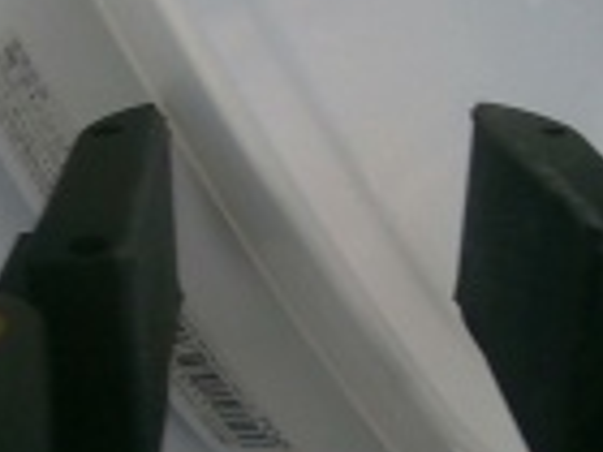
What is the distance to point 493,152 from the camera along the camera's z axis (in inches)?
3.66

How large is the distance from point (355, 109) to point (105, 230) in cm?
4.2

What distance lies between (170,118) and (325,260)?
23 mm

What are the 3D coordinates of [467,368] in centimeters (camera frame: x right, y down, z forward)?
(1.9, 1.6, 10.8)

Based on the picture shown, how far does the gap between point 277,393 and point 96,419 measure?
52 mm

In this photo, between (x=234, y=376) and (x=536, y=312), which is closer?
(x=536, y=312)

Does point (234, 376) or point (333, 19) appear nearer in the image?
point (333, 19)

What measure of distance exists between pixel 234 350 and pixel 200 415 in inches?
1.15

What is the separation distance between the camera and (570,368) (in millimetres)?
78

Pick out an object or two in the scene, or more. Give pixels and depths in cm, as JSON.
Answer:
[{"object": "white lidded container", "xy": [58, 96], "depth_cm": 12.3}]

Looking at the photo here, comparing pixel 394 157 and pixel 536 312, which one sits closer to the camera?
pixel 536 312

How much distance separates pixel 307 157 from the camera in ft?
0.341

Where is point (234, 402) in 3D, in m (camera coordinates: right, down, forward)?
(-0.010, 0.026, 0.141)

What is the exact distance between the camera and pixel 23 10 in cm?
11.9

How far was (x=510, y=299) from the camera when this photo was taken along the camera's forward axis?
9.0cm

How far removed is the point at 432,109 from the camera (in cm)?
12.3

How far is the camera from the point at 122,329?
3.00 inches

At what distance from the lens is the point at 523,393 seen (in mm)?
87
